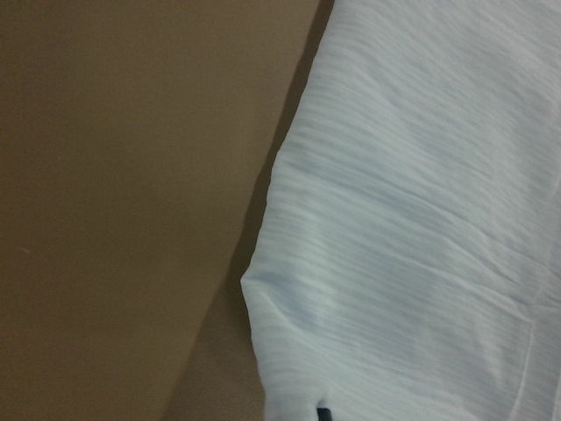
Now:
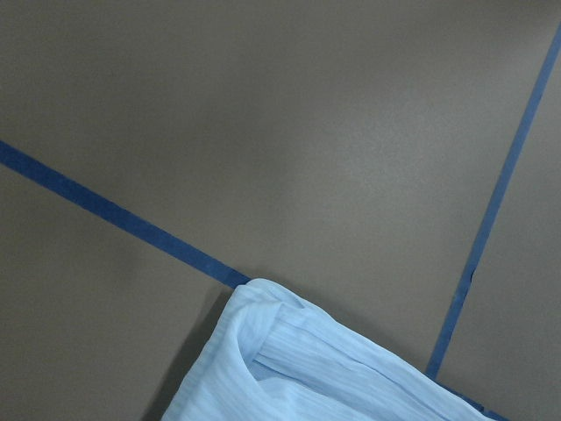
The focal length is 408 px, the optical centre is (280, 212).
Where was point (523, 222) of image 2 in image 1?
out of view
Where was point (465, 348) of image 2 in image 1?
out of view
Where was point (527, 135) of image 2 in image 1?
out of view
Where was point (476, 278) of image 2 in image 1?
out of view
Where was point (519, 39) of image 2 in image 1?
out of view
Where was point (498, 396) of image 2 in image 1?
out of view
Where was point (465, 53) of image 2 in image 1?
out of view
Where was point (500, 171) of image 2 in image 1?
out of view
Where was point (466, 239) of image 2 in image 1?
out of view
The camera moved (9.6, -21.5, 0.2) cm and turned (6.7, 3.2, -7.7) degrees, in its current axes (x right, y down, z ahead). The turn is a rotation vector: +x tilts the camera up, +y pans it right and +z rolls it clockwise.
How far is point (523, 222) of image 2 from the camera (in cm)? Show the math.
Same point in image 1: out of view, so can't triangulate
Depth ≈ 30.5 cm
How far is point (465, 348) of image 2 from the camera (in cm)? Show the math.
Same point in image 1: out of view, so can't triangulate
Depth ≈ 27.5 cm
